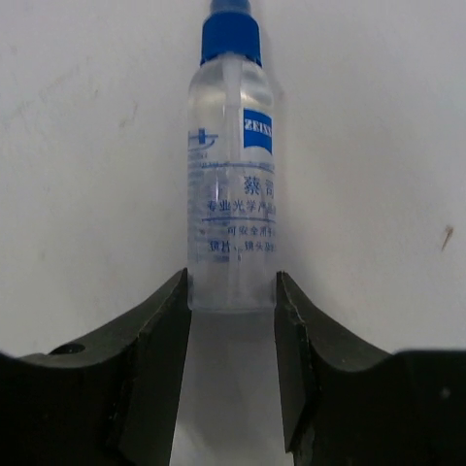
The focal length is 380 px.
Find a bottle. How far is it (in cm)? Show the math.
Position in the image: (231, 167)
Edges: (188, 156), (272, 156)
Apparent size = 272 − 188 = 84 px
Actual size ≈ 3.0 cm
Distance = focal length × actual size ÷ apparent size = 380 × 3.0 ÷ 84 = 13.6 cm
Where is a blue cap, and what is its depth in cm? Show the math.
Position in the image: (231, 29)
Edges: (202, 31), (259, 32)
Apparent size = √((259 − 202)² + (32 − 31)²) = 57 px
Actual size ≈ 2.2 cm
Distance = focal length × actual size ÷ apparent size = 380 × 2.2 ÷ 57 = 14.7 cm
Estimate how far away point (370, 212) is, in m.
0.151
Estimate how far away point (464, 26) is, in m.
0.158
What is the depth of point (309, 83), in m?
0.156
